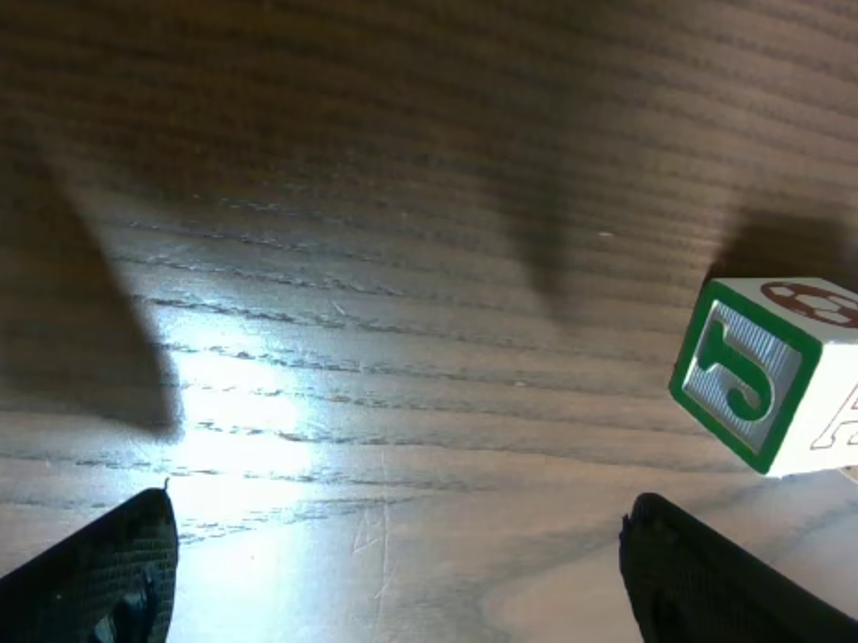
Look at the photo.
- from the fingertips, is the ball block at 807,362 under 5 inches away
= yes
